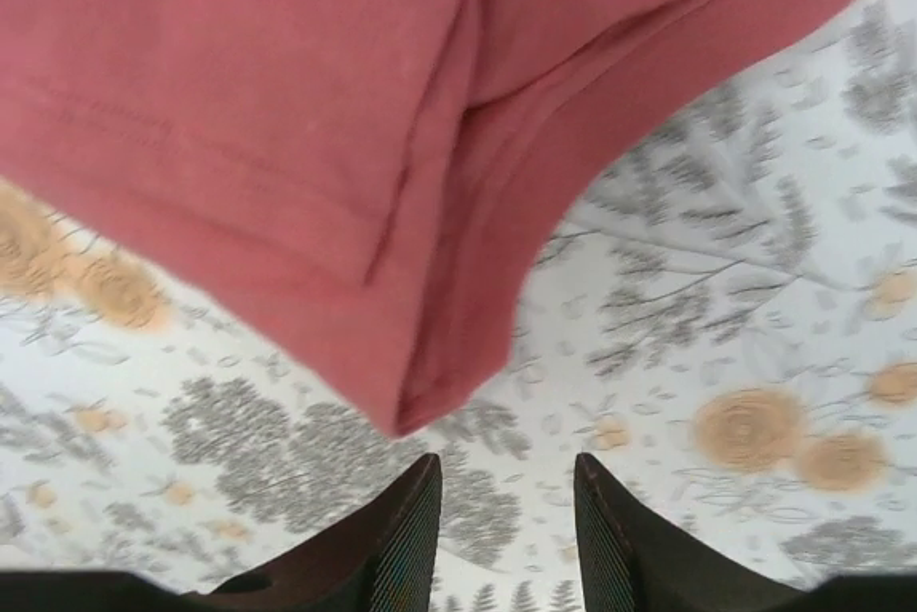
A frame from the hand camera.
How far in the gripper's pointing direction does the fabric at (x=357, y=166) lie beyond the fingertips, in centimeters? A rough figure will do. ~8 cm
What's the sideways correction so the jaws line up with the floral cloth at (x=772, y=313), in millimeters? Right 90 mm
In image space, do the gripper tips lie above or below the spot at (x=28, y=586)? Above
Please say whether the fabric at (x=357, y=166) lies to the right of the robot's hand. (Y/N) N
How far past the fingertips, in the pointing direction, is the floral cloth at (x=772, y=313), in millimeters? ~75 mm
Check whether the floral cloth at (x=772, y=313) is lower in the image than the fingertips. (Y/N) N
